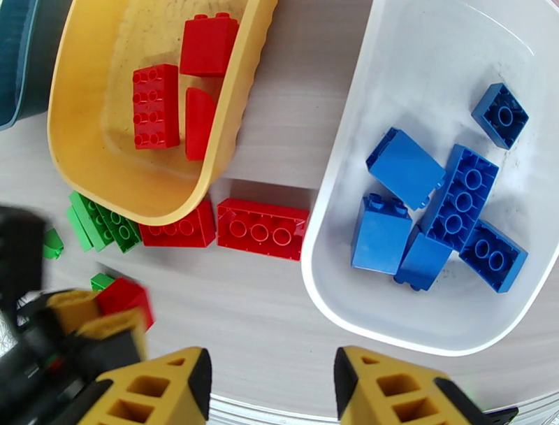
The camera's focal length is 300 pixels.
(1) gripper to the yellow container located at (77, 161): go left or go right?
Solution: left
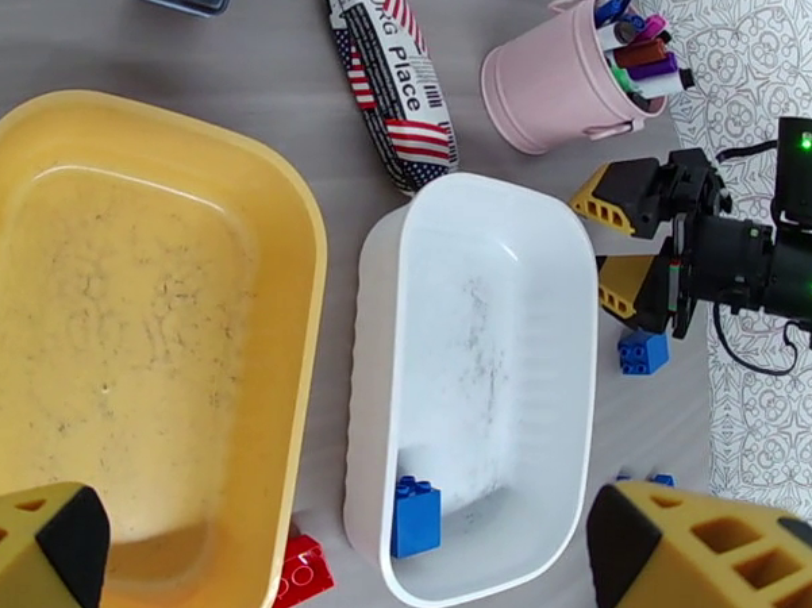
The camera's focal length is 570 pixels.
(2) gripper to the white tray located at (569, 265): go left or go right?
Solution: right
